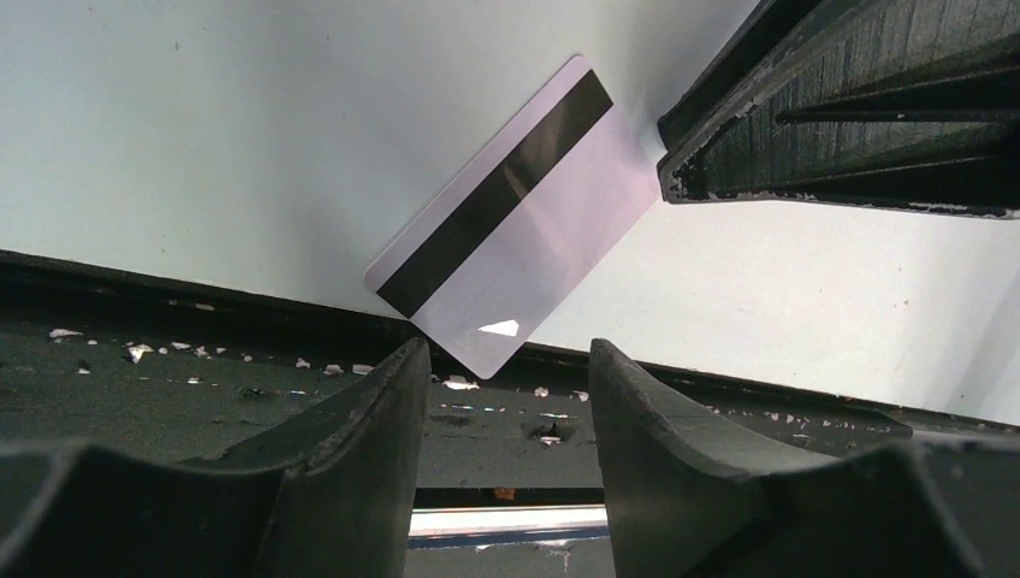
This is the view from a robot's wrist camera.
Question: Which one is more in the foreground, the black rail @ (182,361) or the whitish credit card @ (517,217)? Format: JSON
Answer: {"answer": "black rail"}

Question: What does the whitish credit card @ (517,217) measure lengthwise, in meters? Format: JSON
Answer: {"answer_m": 0.087}

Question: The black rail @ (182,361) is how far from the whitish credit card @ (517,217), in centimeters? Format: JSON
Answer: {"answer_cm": 9.3}

